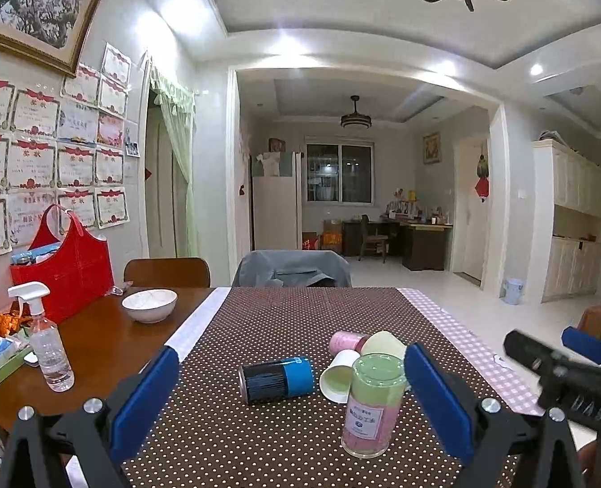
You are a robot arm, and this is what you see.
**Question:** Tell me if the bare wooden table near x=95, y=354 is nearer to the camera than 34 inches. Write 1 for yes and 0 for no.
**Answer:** 1

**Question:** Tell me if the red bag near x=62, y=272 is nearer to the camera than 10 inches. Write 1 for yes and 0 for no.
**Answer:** 0

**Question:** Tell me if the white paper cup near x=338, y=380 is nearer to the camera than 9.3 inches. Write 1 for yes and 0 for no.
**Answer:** 0

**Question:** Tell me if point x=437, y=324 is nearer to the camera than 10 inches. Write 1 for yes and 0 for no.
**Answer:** 0

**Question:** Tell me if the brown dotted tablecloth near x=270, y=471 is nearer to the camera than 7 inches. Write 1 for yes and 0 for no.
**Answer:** 0

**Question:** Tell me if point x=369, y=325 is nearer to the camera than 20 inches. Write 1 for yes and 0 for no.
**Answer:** 0

